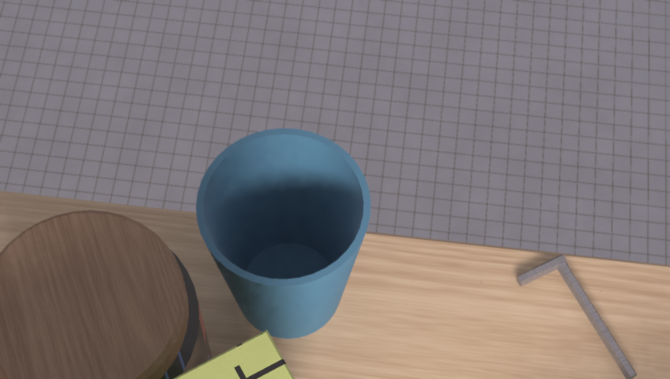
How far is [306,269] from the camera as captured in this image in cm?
59.8

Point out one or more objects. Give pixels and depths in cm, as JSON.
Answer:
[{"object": "hex key", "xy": [585, 305], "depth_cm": 59.0}]

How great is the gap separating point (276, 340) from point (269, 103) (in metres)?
1.030

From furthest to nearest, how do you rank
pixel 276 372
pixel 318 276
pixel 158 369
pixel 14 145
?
pixel 14 145, pixel 318 276, pixel 158 369, pixel 276 372

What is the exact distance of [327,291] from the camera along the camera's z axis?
20.73 inches

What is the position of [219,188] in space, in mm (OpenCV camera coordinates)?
(-50, -1, 531)

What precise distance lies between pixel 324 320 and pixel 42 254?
163 millimetres

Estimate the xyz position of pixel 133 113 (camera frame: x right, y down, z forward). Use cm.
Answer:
(-26.0, -9.8, 159.0)

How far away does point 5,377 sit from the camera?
1.441ft

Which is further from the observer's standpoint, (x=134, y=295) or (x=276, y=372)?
(x=134, y=295)

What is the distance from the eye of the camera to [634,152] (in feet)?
5.155

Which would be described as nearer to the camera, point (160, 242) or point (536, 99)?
point (160, 242)

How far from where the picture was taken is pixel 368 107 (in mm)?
1597

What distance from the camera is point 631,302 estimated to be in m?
0.596

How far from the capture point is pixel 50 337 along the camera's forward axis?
1.460 feet

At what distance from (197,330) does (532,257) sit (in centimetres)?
20.5

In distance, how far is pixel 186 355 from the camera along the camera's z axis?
462mm

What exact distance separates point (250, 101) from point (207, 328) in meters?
1.028
